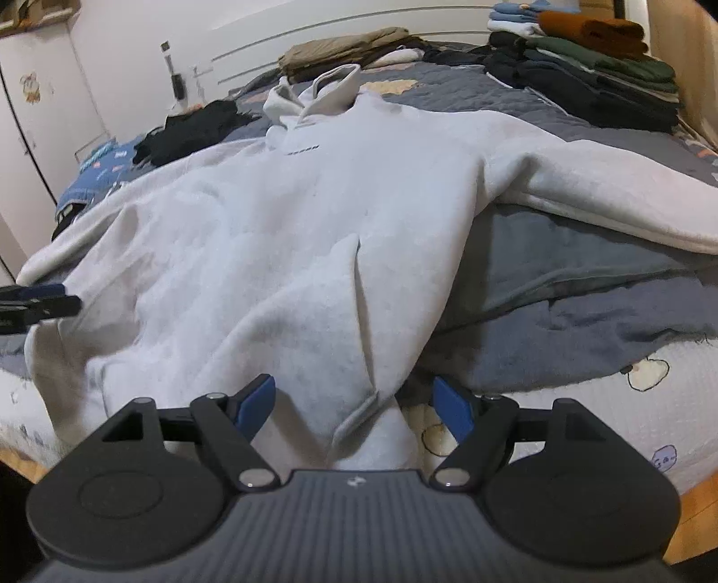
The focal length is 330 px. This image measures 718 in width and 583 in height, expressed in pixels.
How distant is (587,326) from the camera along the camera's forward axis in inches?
8.23

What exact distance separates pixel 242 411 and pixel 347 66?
67.3 centimetres

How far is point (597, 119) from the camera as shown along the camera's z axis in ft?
1.372

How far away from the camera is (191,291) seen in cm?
27.7

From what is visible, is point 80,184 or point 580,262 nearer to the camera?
point 580,262

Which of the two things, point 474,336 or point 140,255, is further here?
point 140,255

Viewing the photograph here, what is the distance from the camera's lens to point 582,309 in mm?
216

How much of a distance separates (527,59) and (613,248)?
2.267 ft

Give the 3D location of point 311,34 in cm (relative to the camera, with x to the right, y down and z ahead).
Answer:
(-23.9, -144.8, 138.0)

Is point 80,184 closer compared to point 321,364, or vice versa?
point 321,364

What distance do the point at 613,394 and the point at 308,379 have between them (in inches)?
7.94

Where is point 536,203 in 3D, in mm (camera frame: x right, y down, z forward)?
(166, -89, 265)

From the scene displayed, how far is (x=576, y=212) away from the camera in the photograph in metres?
0.242

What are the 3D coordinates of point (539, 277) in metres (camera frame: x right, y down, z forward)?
(0.140, -0.018, 0.228)

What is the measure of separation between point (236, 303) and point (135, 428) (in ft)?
0.582

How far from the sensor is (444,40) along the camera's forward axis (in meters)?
1.345

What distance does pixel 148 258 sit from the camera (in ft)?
1.052

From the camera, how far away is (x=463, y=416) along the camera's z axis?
0.101 metres

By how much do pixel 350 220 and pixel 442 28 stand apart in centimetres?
177.4

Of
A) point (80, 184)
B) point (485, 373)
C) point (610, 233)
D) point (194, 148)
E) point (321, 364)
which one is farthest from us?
point (80, 184)

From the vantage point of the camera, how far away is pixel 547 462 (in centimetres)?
5.4

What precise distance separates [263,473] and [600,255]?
0.964 ft

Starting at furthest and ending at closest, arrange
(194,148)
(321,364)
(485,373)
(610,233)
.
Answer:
(194,148) > (610,233) > (485,373) > (321,364)
